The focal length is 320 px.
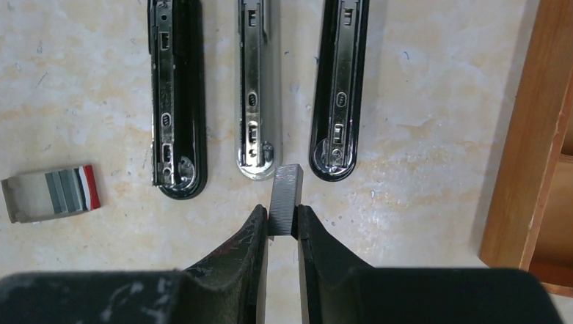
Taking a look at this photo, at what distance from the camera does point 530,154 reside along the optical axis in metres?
0.207

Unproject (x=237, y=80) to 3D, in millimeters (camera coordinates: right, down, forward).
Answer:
(-38, -64, 250)

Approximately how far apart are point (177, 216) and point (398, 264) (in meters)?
0.187

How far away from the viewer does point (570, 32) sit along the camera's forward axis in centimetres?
19.0

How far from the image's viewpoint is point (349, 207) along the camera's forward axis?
0.831 ft

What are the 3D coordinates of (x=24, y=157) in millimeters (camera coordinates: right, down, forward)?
(-223, -4, 273)

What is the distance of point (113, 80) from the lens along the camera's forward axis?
25.9 centimetres

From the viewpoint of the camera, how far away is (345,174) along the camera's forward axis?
24.2 cm

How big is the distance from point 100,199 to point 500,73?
33.6 cm

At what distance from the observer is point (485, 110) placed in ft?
0.775

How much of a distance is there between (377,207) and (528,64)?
0.152 metres

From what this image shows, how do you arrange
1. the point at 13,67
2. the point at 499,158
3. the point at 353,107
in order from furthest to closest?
the point at 13,67, the point at 499,158, the point at 353,107

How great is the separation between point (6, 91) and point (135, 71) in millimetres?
113

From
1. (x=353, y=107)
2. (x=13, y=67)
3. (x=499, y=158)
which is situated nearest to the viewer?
(x=353, y=107)

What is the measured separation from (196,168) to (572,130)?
0.286m

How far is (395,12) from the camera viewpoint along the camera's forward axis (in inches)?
9.24

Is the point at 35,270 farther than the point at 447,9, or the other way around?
the point at 35,270

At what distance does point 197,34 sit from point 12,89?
166 millimetres

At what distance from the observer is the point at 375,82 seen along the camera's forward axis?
0.241 metres

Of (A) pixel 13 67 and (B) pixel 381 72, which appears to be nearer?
(B) pixel 381 72

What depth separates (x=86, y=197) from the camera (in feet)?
0.869

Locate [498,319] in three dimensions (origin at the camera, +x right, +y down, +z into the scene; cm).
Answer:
(2.1, 1.6, 3.0)

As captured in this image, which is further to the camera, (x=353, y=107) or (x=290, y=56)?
(x=290, y=56)
